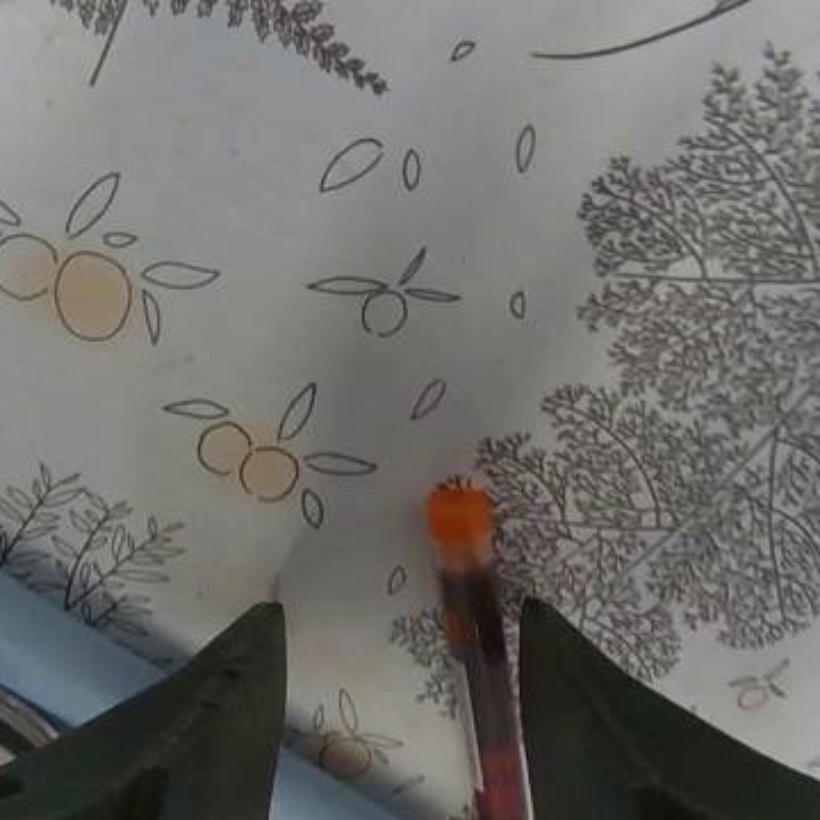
How far sideways must you move the gripper to be aligned with the red pen seen at x=479, y=698?
right by 13 millimetres
